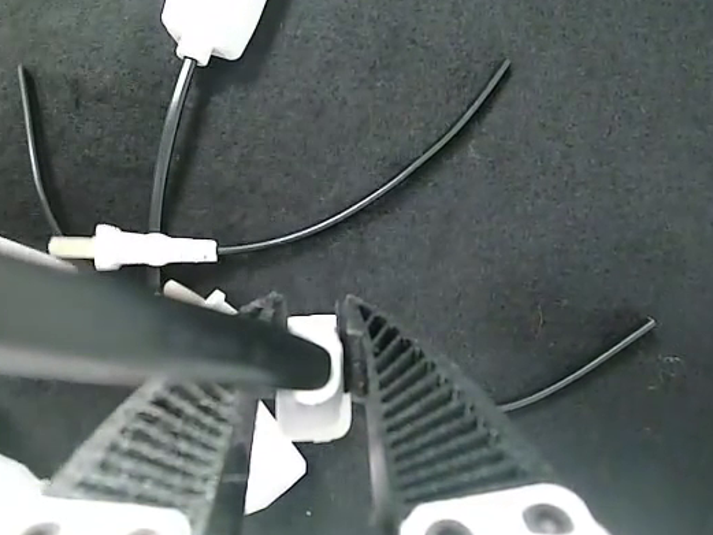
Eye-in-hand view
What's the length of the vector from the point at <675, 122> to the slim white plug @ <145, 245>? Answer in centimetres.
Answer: ~18.8 cm
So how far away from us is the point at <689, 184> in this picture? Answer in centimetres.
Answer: ~21.6 cm
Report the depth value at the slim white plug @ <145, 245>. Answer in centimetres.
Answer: ~20.6 cm
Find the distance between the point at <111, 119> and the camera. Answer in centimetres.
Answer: ~23.1 cm
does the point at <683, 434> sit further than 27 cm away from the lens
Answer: no
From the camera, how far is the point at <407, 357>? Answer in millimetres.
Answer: ~110 mm
